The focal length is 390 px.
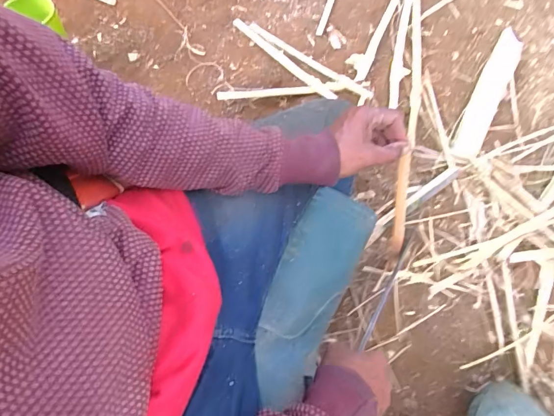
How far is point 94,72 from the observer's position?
12.72 inches

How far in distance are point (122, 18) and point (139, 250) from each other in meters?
0.579

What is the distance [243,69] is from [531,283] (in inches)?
22.56

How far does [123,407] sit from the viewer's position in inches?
10.40

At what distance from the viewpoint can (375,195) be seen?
2.091 ft

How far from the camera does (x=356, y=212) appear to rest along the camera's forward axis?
56.0cm

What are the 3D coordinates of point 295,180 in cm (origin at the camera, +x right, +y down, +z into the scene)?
(2.0, -2.9, 42.2)

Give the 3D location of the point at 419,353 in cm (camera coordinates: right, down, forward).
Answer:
(20.9, 21.3, 57.5)

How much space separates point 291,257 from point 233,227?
0.122m

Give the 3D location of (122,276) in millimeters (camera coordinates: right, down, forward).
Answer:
(-114, 51, 292)

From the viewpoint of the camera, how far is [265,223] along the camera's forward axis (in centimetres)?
44.9

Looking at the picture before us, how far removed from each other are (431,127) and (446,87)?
0.085 metres

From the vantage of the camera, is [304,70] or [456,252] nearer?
[456,252]

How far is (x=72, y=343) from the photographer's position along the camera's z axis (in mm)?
247

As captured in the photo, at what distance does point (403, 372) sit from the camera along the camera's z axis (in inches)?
22.39

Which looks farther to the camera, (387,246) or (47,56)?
(387,246)

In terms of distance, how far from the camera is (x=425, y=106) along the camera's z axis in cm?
66.1

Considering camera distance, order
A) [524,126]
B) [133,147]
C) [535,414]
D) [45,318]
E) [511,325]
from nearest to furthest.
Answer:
[45,318], [133,147], [535,414], [511,325], [524,126]

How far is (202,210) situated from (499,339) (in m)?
0.462

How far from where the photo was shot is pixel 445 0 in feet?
2.297

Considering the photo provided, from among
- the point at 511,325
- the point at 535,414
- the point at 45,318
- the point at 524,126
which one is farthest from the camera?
the point at 524,126

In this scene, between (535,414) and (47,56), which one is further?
(535,414)

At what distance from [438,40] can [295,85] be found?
26.5 centimetres
